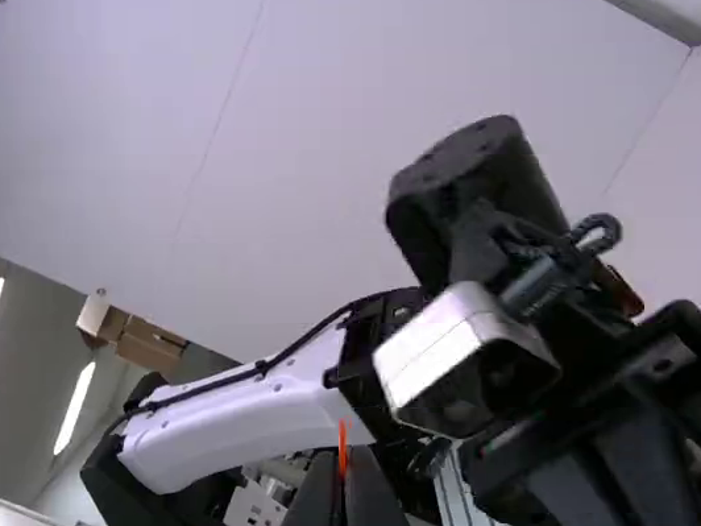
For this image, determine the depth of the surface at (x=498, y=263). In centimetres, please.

15.5cm.

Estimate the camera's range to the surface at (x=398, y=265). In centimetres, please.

87.2cm, roughly.

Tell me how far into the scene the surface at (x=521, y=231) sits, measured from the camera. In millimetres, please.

Its depth is about 164mm.

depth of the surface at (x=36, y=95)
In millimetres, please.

Estimated at 795mm.

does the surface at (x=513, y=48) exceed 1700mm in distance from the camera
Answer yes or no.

no

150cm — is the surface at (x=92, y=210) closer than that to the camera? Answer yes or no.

yes

